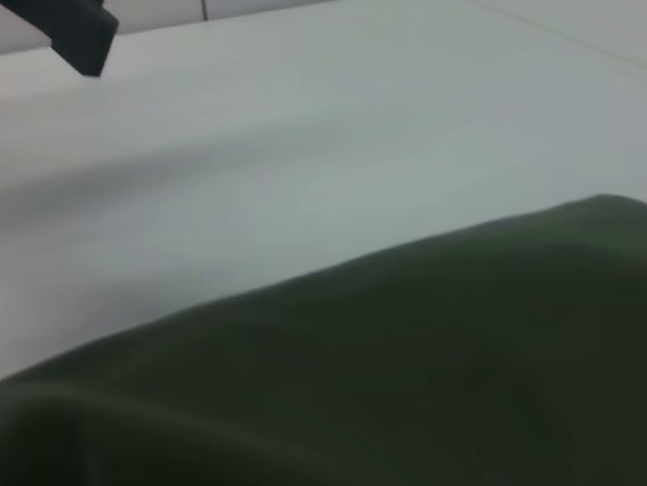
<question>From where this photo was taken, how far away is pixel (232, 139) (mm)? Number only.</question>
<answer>563</answer>
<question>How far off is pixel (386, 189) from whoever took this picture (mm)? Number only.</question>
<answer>483</answer>
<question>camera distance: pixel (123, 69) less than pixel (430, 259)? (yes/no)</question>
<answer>no</answer>
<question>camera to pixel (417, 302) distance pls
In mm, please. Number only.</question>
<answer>298</answer>
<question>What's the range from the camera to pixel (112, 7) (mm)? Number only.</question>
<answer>773</answer>
